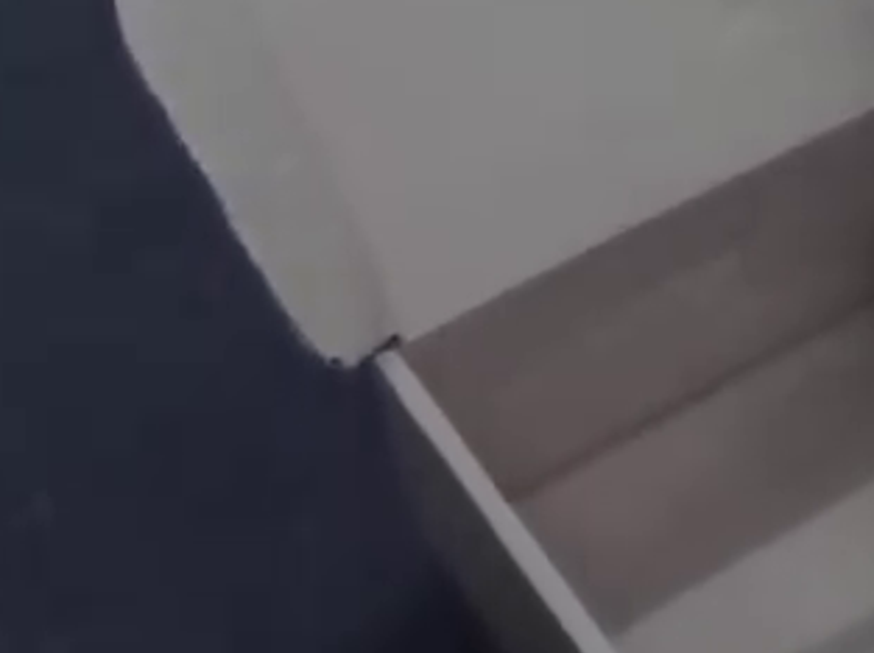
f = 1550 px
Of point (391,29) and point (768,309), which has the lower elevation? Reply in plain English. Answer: The one that's lower is point (768,309).
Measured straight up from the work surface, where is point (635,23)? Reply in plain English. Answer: Measured up from the work surface, point (635,23) is at 11.9 cm.
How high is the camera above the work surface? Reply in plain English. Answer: The camera is 37.1 cm above the work surface.
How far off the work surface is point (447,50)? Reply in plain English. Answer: Relative to the work surface, the height of point (447,50) is 12.8 cm.
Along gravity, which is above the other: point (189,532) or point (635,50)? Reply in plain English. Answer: The one that's higher is point (635,50).
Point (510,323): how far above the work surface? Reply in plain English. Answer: Point (510,323) is 7.7 cm above the work surface.
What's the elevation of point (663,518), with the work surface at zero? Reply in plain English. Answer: Relative to the work surface, the height of point (663,518) is 0.0 cm.
